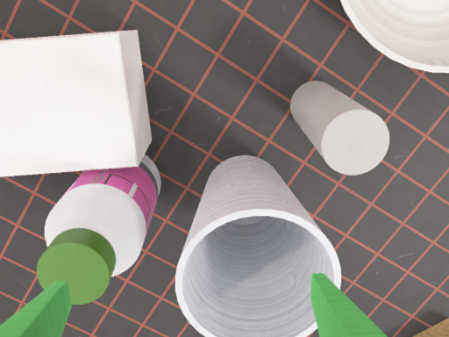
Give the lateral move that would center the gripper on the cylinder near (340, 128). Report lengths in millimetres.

Right 61 mm

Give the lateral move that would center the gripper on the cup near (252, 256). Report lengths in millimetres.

Right 29 mm

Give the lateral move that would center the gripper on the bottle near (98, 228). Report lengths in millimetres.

Left 44 mm

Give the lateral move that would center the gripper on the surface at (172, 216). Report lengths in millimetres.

Left 21 mm

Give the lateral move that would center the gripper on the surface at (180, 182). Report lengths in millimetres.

Left 15 mm

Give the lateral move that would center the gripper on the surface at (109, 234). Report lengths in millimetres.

Left 40 mm

